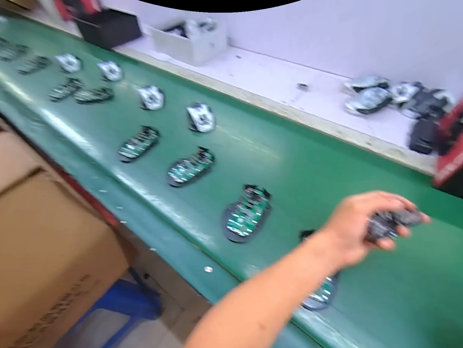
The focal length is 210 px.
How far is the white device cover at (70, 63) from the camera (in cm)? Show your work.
Edges: (57, 61), (81, 61)
True span ≈ 8.9 cm
Apparent span = 81 - 57 = 24 px
Distance from the camera = focal length · true span / apparent span = 210 · 8.9 / 24 = 77.9 cm
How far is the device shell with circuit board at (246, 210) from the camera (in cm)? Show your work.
Edges: (265, 190), (226, 238)
True span ≈ 11.7 cm
Apparent span = √((265 - 226)² + (238 - 190)²) = 62 px
Distance from the camera = focal length · true span / apparent span = 210 · 11.7 / 62 = 39.6 cm
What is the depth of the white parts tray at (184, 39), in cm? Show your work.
Edges: (153, 44), (227, 41)
True span ≈ 28.6 cm
Apparent span = √((227 - 153)² + (44 - 41)²) = 74 px
Distance from the camera = focal length · true span / apparent span = 210 · 28.6 / 74 = 81.2 cm
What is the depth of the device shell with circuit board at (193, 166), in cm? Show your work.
Edges: (167, 182), (212, 153)
True span ≈ 12.0 cm
Apparent span = √((212 - 167)² + (182 - 153)²) = 54 px
Distance from the camera = focal length · true span / apparent span = 210 · 12.0 / 54 = 46.7 cm
